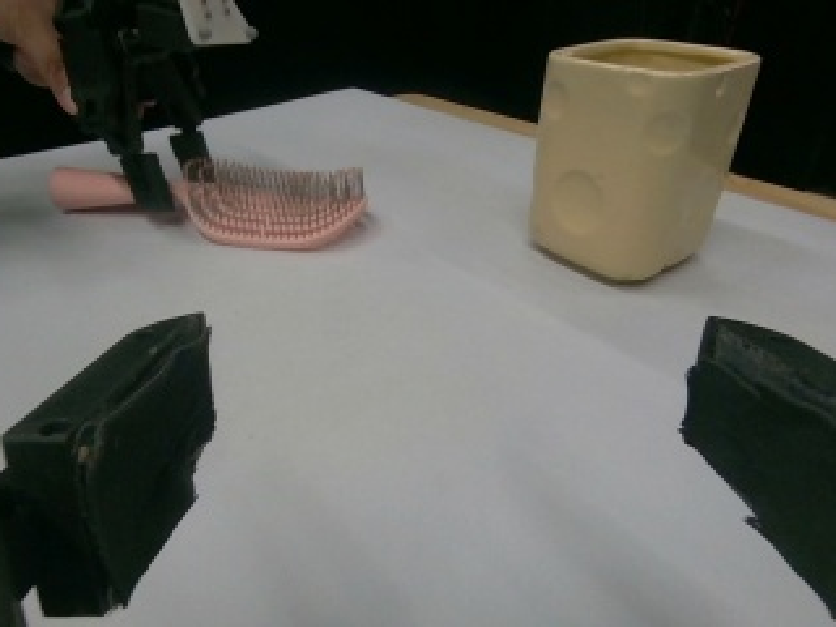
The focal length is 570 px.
Input: How wide should I open the fingers to get around the cup? Report lengths in cm.
Output: about 9.9 centimeters
Input: So which is further, the hairbrush or the cup?
Output: the hairbrush
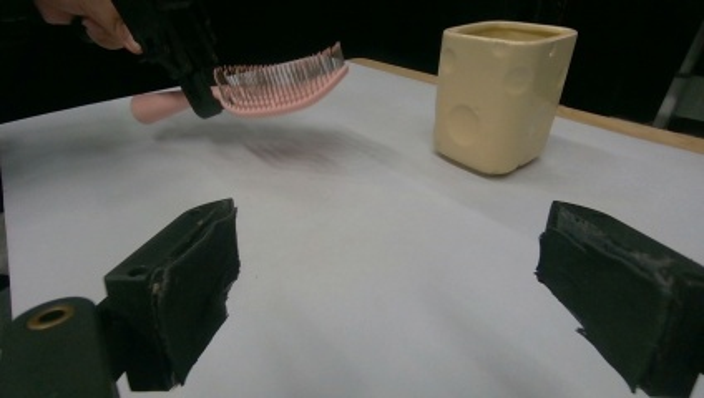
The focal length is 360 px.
Input: So which is further, the brush or the cup?
Output: the brush
